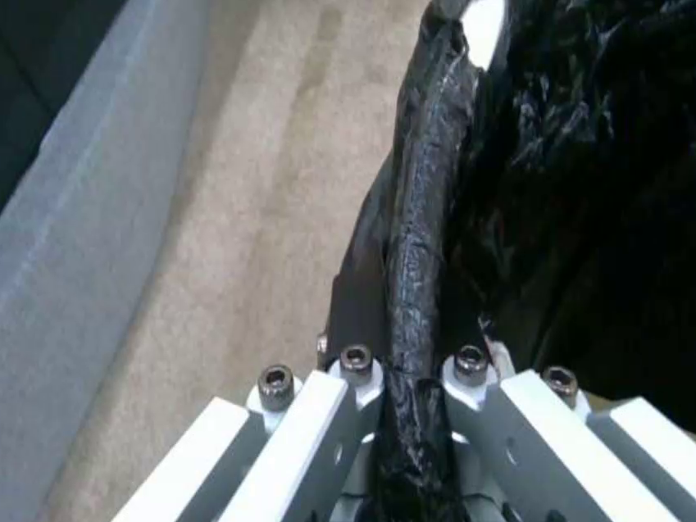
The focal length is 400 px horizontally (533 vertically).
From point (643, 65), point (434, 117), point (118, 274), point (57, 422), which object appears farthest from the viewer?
point (118, 274)

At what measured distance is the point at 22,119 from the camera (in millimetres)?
366

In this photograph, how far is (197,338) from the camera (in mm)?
509

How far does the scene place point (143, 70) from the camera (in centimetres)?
49.9

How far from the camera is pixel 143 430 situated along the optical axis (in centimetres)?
46.5

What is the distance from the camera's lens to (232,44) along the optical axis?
75.3 cm

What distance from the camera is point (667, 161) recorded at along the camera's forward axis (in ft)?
0.566

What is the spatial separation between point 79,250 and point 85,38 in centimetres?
17.0

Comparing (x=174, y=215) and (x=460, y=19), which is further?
(x=174, y=215)

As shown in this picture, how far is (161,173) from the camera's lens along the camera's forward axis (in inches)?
21.86

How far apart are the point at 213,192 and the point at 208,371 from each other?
0.214 m

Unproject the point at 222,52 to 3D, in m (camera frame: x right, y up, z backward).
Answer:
(-0.231, 0.289, -0.744)

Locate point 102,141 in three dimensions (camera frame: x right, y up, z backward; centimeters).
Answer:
(-26.0, 9.6, -43.0)

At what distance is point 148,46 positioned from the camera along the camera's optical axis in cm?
51.1

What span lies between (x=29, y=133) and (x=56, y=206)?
0.182 feet

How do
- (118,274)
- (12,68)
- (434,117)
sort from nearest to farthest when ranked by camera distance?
(434,117)
(12,68)
(118,274)

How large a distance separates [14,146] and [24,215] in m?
0.046

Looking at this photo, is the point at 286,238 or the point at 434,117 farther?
the point at 286,238

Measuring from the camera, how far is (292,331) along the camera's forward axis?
509mm

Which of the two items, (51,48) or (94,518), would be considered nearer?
(51,48)

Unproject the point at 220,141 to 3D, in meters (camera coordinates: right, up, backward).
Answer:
(-0.203, 0.144, -0.650)

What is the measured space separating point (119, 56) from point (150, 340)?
0.256 metres

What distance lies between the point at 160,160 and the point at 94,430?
26.5 cm
